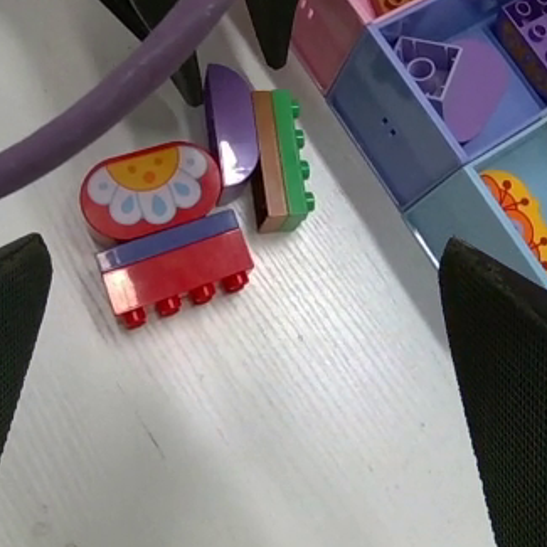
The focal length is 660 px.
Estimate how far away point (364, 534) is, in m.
0.292
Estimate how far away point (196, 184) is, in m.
0.298
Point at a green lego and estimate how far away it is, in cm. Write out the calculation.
Pixel: (286, 106)
Edges: (288, 92), (298, 225)
Span in pixels = √((298 − 288)² + (225 − 92)²) = 133 px
Physical span ≈ 6.5 cm
Depth = focal length × physical span ÷ span in pixels = 660 × 6.5 ÷ 133 = 32.3 cm
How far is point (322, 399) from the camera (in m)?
0.308
